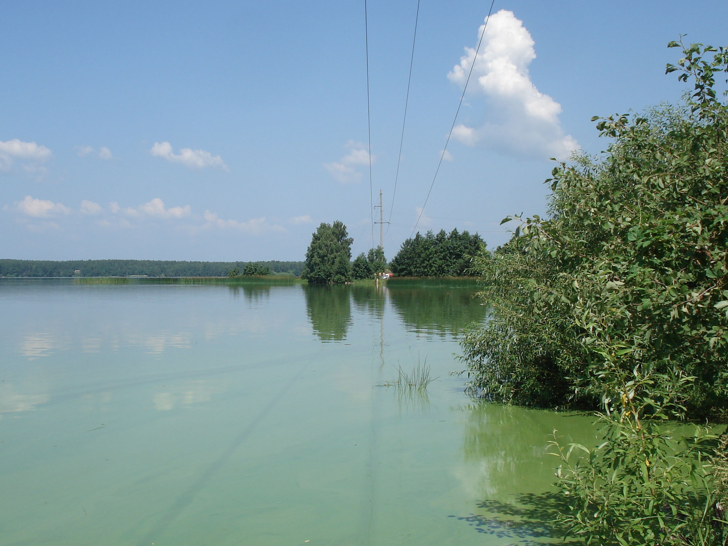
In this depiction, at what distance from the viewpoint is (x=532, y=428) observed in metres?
12.1

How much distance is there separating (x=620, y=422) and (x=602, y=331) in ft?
2.57

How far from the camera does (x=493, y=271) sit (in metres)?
13.9

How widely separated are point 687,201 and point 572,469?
2361 millimetres

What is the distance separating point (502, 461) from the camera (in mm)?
10055

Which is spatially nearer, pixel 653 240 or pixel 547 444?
pixel 653 240

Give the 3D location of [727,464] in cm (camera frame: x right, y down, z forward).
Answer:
(296, 156, 500)

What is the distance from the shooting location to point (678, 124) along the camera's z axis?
11.8m

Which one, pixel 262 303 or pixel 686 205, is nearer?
pixel 686 205

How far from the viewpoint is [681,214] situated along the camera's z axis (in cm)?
433

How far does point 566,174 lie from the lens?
6.76 m

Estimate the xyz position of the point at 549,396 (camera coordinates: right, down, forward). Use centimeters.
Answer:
(409, 274, 1349)

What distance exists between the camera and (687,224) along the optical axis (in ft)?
13.3

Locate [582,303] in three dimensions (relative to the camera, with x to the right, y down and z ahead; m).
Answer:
(1.98, 0.28, 5.60)

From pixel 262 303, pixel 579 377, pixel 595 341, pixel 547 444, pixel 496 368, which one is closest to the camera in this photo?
pixel 595 341

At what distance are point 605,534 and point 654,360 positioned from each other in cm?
135

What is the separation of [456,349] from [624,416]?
19.0 m

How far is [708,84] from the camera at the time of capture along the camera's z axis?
5.84m

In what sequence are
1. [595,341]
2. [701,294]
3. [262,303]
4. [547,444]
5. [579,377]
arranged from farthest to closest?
[262,303], [579,377], [547,444], [595,341], [701,294]

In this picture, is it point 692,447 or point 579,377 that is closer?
point 692,447

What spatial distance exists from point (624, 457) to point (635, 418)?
0.96ft

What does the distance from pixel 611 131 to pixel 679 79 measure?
2.68ft

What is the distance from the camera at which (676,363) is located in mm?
4786
